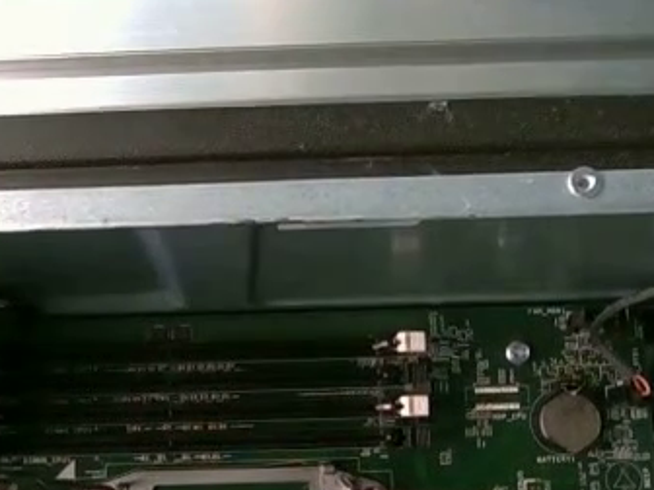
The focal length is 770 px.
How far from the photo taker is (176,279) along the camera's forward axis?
0.219 meters

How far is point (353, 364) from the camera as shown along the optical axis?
262mm

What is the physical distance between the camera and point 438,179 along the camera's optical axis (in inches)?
4.89

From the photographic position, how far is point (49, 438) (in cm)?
24.7

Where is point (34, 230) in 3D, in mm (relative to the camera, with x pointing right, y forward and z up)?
(-46, 118, 2)

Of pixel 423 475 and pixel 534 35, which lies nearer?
pixel 423 475

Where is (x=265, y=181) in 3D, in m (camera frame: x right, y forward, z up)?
(-0.010, 0.121, 0.010)

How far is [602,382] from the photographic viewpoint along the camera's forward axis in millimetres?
273

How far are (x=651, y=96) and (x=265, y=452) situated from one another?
0.170 meters

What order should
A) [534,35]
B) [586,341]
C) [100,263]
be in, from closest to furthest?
[100,263] < [586,341] < [534,35]

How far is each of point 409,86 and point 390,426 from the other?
14.0 cm

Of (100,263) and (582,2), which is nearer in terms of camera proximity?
(100,263)

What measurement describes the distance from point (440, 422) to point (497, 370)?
27mm

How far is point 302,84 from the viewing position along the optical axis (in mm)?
317

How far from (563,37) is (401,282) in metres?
0.149

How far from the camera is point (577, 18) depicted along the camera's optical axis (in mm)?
334

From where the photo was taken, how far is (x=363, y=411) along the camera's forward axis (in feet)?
0.843

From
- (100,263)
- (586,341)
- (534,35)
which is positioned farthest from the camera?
(534,35)

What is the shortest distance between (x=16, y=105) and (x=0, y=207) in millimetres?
208

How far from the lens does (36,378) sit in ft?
0.826

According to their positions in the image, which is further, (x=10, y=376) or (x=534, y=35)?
(x=534, y=35)

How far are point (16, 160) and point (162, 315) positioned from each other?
5.92 inches

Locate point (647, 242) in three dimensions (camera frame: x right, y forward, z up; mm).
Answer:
(77, 199, 0)
